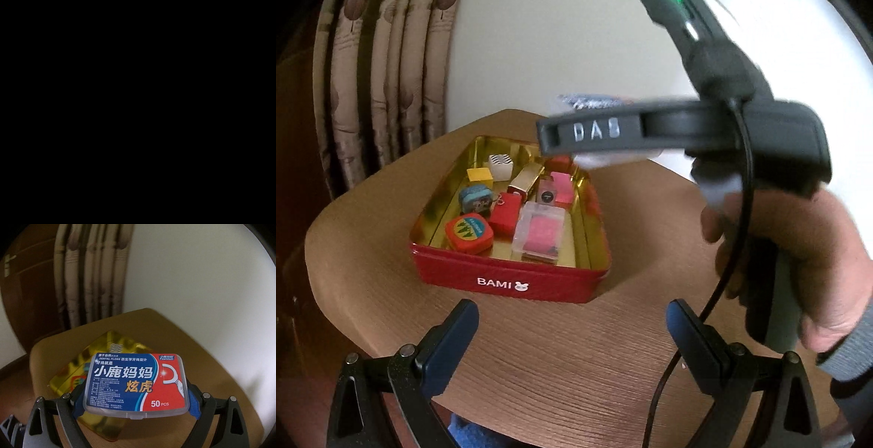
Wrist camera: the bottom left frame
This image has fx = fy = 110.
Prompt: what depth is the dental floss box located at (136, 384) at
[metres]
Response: 0.078

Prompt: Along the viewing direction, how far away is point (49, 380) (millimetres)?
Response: 195

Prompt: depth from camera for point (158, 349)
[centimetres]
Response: 34.1

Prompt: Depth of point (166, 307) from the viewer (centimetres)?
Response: 48.0

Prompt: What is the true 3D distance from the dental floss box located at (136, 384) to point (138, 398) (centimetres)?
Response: 1.1

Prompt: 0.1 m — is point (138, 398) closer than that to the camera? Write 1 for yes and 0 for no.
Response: 1

